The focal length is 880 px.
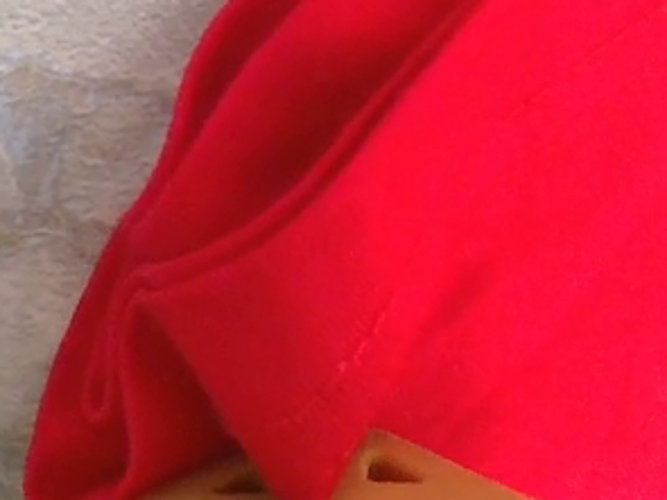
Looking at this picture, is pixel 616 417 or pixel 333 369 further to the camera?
pixel 616 417

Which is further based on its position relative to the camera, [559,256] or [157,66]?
[559,256]

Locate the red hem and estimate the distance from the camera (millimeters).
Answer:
(270, 385), 77 millimeters

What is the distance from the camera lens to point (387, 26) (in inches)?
3.10

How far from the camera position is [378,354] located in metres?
0.082

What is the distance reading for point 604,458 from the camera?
110 millimetres

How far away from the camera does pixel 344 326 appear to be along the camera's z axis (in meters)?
0.079

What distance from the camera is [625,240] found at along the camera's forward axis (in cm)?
10.0

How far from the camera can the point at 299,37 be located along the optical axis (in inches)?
2.99

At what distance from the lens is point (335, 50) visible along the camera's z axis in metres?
0.078

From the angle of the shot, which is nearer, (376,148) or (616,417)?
(376,148)

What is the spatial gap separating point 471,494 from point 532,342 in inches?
1.02

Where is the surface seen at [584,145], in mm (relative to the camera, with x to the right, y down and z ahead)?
(26, -11, 93)

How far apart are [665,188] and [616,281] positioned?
1.2cm

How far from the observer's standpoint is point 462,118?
84 millimetres

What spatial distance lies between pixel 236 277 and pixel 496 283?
0.107 ft

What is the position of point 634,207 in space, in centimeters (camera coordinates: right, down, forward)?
(3.3, -0.5, 9.8)
